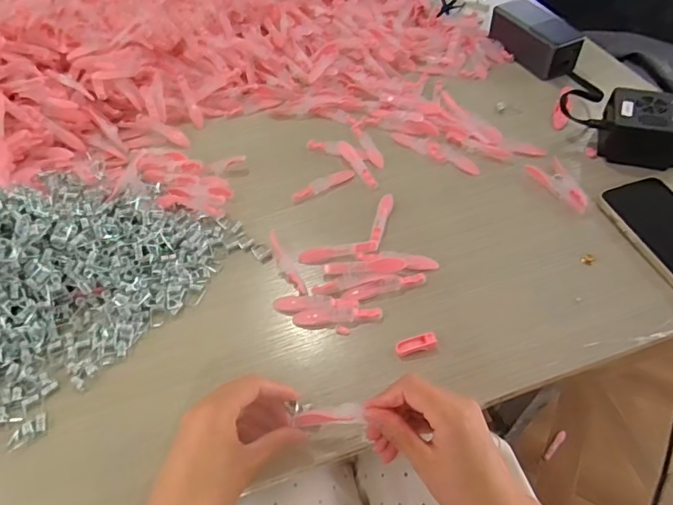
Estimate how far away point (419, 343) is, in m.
0.395
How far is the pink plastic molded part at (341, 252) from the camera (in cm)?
46.6
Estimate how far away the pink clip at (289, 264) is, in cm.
46.5
